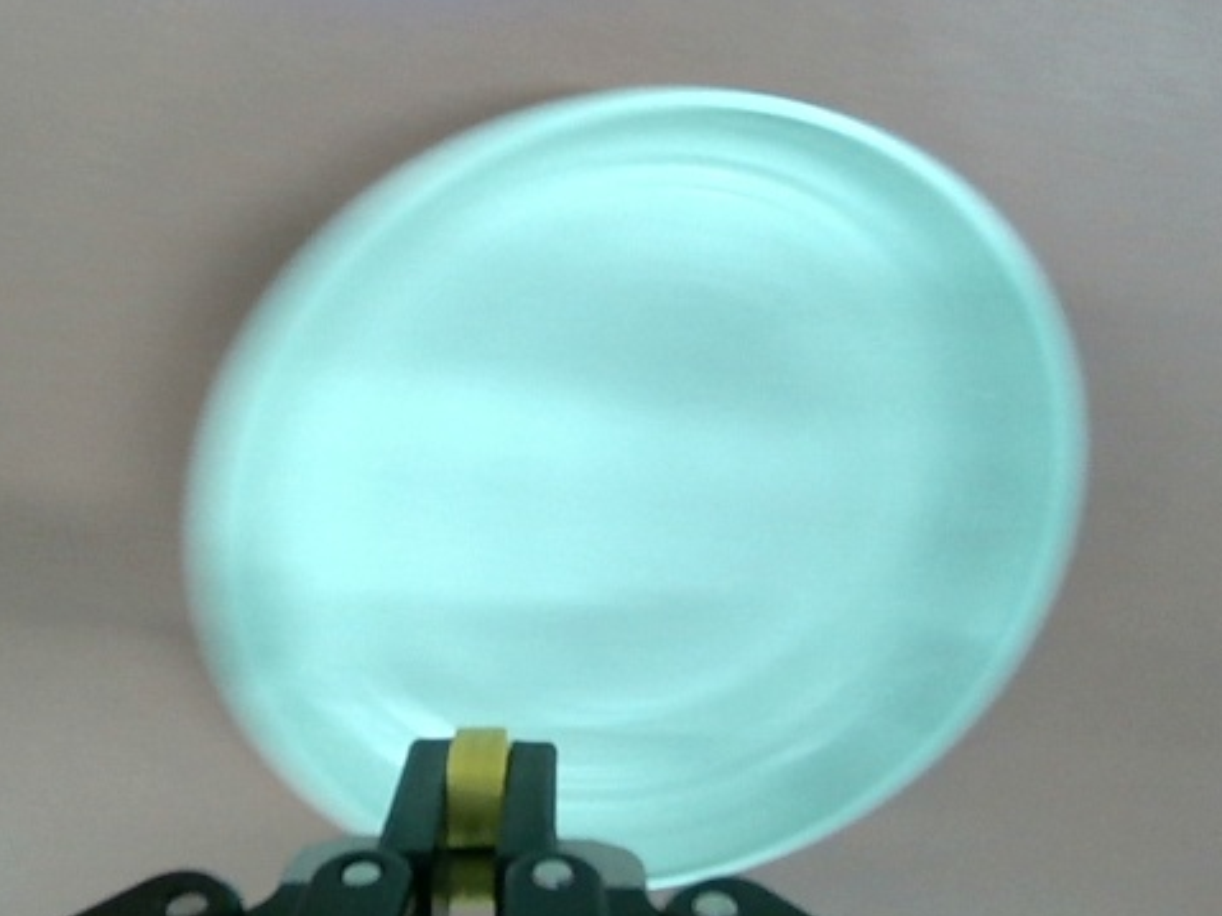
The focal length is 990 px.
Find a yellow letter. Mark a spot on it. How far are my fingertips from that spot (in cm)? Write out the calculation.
Where the fingertips would meet: at (487, 805), depth: about 16.4 cm
Yellow letter: at (475, 784), depth: about 14.2 cm
Forward = object depth - fingertip depth = 14.2 - 16.4 = -2.2 cm
Right of the fingertips: about 0.0 cm
Down from the fingertips: about -1.1 cm
Distance = sqrt(forward^2 + right^2 + down^2) = sqrt((-2.2)^2 + 0.0^2 + (-1.1)^2) = 2.5 cm
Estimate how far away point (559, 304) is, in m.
0.217
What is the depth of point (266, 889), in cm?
27.3
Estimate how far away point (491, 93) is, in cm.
20.5
